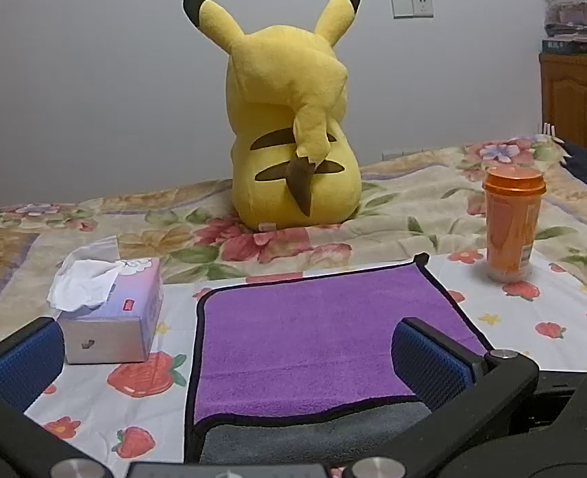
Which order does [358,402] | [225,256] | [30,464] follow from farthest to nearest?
[225,256], [358,402], [30,464]

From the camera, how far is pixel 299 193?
0.85 metres

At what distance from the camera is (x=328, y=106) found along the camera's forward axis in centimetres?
82.7

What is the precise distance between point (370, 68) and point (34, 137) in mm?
1309

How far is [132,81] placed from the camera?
1.72 meters

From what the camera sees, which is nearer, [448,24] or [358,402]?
[358,402]

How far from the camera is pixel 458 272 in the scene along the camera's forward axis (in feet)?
2.15

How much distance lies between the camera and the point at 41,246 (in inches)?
33.43

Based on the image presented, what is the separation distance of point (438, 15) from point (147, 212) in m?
1.42

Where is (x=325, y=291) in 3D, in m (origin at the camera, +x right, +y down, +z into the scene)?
(0.039, 0.065, 0.628)

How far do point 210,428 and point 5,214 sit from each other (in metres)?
0.86

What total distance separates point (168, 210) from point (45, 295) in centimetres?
41.0

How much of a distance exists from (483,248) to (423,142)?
51.92 inches

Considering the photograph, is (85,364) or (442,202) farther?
(442,202)

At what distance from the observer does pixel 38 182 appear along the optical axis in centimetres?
179.3

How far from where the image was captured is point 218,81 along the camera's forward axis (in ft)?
5.81

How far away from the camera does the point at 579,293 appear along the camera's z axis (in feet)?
1.84

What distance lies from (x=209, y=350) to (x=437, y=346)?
1.382 feet

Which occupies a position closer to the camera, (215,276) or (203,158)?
(215,276)

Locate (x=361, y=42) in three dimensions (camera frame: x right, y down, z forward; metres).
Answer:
(0.268, -0.730, 1.806)

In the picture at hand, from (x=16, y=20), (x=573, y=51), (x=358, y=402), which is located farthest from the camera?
(x=573, y=51)

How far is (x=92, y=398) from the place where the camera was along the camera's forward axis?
1.440 feet

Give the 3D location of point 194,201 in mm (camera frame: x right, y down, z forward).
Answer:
(-209, -78, 1063)
